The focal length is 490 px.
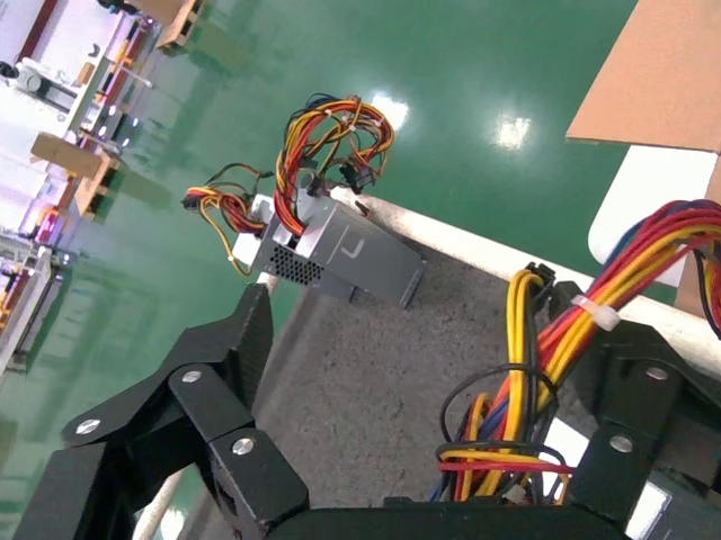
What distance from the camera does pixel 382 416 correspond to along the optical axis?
0.580 meters

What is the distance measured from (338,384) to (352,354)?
43 millimetres

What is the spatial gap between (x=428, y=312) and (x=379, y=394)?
0.388 feet

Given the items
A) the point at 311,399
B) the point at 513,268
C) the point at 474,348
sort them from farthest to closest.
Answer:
the point at 311,399 → the point at 474,348 → the point at 513,268

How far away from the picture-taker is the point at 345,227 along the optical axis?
52.7cm

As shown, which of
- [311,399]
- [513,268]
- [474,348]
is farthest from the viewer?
[311,399]

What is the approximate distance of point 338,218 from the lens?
520 mm

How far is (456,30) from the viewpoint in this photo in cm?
223.2

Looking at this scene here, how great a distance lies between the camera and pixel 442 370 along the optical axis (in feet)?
1.764

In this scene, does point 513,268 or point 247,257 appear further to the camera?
point 247,257

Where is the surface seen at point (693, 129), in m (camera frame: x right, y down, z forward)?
(0.249, -0.105, 0.356)

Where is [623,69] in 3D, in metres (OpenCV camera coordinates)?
(0.236, -0.180, 0.430)

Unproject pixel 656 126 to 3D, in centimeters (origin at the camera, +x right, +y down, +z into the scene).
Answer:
(23.7, -11.5, 38.2)

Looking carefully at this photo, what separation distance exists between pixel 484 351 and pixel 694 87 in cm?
29.5

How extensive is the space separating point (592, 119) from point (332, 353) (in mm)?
425

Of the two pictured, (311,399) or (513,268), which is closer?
(513,268)

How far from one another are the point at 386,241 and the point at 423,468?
0.822ft

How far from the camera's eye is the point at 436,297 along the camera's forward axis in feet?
1.883

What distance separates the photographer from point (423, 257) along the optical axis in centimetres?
60.6

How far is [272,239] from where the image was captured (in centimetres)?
58.7

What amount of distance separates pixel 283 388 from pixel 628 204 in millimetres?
565

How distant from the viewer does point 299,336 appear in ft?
2.415
